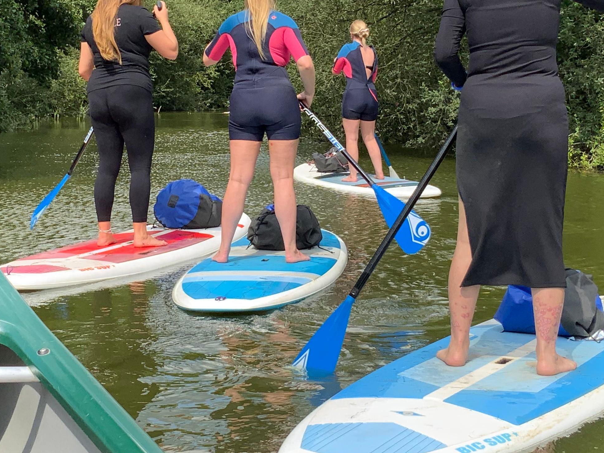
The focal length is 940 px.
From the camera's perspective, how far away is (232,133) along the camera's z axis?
640 cm

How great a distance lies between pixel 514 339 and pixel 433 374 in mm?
750

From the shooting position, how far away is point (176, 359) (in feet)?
16.0

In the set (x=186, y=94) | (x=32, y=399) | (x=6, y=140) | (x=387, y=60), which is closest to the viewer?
(x=32, y=399)

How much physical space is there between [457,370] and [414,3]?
14356mm

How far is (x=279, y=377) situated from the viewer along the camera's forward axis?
456cm

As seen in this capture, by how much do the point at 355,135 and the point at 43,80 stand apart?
7831mm

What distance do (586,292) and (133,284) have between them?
3221 mm

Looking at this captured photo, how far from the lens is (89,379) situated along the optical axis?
2458mm

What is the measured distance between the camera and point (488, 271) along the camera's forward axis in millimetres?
3906

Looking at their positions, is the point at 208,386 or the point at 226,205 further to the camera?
the point at 226,205

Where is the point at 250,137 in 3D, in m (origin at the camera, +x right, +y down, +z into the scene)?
(-0.36, -0.62, 6.44)

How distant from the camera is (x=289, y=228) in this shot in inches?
262

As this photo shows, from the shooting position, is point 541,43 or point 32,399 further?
point 541,43

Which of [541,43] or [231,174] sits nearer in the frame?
[541,43]

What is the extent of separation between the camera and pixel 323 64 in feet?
64.6

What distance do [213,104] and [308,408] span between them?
43262 millimetres

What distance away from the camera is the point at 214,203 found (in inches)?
321

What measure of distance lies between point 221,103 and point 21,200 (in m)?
36.6

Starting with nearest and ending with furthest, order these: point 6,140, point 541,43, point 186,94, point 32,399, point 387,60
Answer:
1. point 32,399
2. point 541,43
3. point 387,60
4. point 6,140
5. point 186,94

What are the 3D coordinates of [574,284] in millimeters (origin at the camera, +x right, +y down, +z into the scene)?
(1358, 288, 4706)

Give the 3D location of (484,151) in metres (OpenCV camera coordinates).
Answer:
(0.75, -0.31, 3.87)

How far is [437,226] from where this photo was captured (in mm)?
9040
